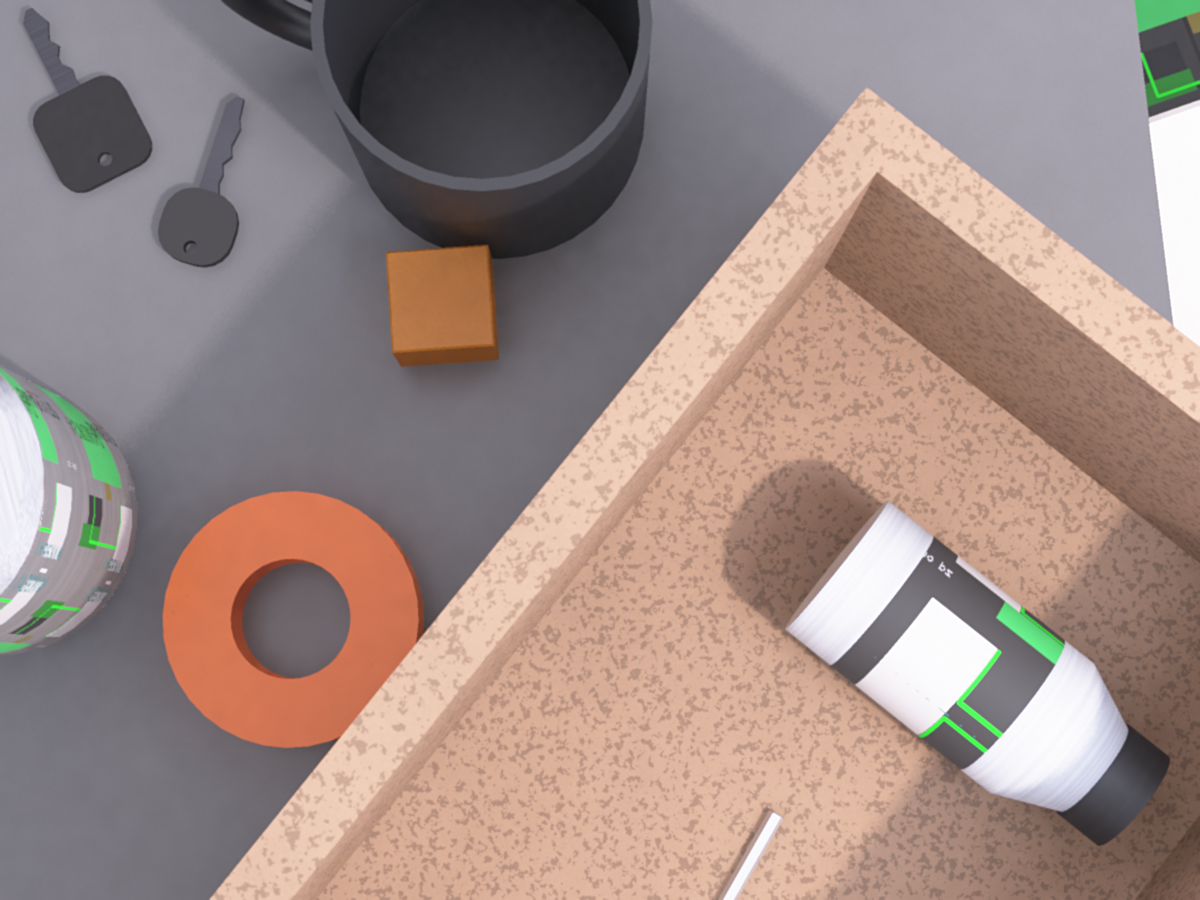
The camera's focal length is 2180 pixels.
Estimate how far from the lens the block at pixel (442, 305) is. (Unit: cm) Digits only.

58.2

The key at pixel (205, 204) from the spot at pixel (560, 783), distance (cm)? Digits only.

18.8

How far does the spot at pixel (771, 393) lie from the point of view of this shot (cm)? Digits only.

60.4

Give the depth of the key at pixel (205, 204) relative to the camera. (Unit: cm) Digits only.

60.8

Between the spot at pixel (253, 885) and the spot at pixel (483, 59), how much farther out is the latter (cm)? Digits only.

13.8

Tell me the distance from the camera to the spot at pixel (609, 385). (Unit: cm) Digits only.

60.7

depth from camera for the spot at pixel (963, 130)
(Unit: cm) Digits only.

61.5

The spot at pixel (560, 783) is less than 30 cm from camera, true? Yes or no?

No.

